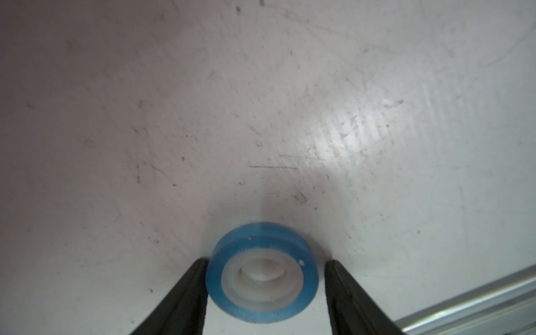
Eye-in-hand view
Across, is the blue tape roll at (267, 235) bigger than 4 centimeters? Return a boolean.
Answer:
true
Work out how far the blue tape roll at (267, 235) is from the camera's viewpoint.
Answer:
8 centimeters
